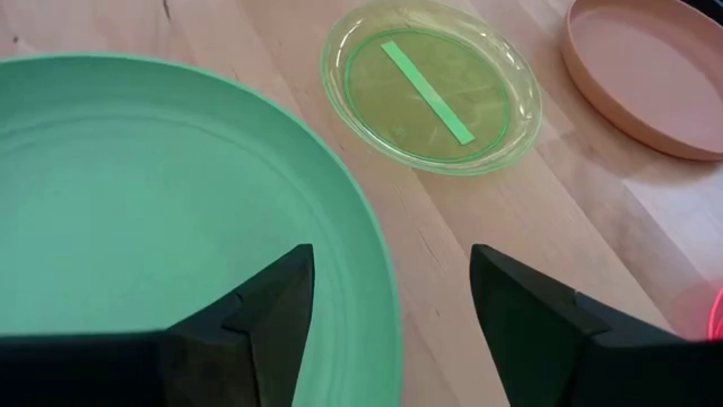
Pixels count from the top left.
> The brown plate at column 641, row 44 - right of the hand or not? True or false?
True
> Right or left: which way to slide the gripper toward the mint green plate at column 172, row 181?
left
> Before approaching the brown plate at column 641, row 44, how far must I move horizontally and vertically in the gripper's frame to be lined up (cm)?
right: 24.7 / up: 7.6
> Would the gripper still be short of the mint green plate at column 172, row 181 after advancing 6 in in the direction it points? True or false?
False
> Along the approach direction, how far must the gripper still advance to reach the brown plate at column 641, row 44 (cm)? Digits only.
27.1
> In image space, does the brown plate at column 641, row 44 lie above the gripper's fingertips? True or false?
True
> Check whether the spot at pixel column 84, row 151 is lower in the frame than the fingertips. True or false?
False
